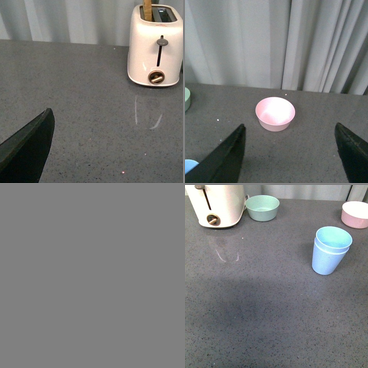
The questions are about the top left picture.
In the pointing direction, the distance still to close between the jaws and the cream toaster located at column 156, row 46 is 348 millimetres.
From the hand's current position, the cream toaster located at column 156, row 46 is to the right.
